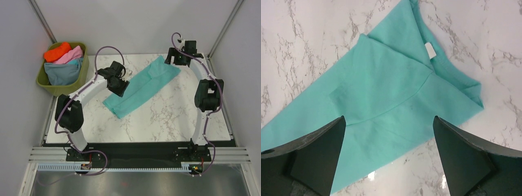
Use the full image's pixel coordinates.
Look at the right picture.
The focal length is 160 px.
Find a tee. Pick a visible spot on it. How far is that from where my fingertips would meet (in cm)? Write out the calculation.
Where the fingertips would meet: pixel (388, 120), depth ~ 14.9 cm
Tee: pixel (383, 94), depth ~ 27.8 cm
Ahead = object depth - fingertip depth = 27.8 - 14.9 = 12.9 cm
Right of the fingertips ~ -1.0 cm
Down from the fingertips ~ -2.7 cm
Distance = sqrt(ahead**2 + right**2 + down**2) = sqrt(12.9**2 + (-1.0)**2 + (-2.7)**2) = 13.2 cm
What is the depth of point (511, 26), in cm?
22.0
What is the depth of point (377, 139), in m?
0.275
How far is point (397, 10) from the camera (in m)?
0.261
